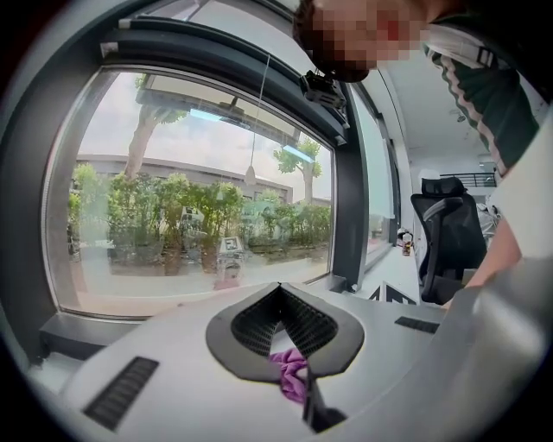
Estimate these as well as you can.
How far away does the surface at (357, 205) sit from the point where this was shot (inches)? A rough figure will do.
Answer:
18
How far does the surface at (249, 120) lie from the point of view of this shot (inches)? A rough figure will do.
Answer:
12
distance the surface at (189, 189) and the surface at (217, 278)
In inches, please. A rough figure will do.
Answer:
8
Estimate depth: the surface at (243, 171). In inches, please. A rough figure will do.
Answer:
12
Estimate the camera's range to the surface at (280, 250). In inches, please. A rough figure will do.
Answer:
15
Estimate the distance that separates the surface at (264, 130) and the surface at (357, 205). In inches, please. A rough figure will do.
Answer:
16
